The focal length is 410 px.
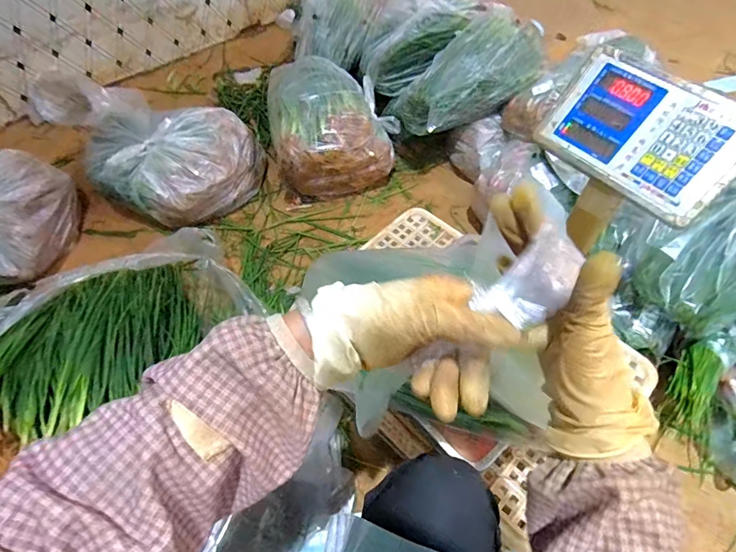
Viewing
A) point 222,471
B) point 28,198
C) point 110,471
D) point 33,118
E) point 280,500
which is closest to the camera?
point 110,471

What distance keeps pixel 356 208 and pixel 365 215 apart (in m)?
0.043

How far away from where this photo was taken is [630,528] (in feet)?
0.792

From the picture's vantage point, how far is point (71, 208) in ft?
3.670

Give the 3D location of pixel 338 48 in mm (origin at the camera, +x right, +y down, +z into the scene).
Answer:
(-96, -734, 1329)

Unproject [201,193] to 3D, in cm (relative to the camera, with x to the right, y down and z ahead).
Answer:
(-42.8, -21.2, 106.0)

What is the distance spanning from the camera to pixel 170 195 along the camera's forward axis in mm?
1045

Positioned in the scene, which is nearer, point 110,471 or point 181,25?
point 110,471

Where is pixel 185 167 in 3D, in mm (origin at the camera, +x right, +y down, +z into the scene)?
(-470, -280, 1063)

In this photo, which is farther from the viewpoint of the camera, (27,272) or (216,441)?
(27,272)

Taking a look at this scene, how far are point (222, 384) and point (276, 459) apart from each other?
68 mm

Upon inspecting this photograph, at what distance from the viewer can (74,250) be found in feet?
3.842

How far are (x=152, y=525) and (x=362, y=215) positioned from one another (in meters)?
0.999

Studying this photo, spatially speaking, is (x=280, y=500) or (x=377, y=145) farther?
(x=377, y=145)

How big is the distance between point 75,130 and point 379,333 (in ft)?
5.140

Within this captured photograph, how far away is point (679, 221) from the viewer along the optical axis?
520mm

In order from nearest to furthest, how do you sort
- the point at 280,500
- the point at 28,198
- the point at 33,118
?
the point at 280,500 → the point at 28,198 → the point at 33,118

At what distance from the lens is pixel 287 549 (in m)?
0.720

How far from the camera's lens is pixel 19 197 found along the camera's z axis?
100.1 centimetres

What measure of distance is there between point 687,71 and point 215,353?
1945 mm

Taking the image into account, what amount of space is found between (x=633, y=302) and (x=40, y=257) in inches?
56.28

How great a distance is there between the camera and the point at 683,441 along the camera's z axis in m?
0.802

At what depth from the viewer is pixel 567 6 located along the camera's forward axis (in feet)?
5.756
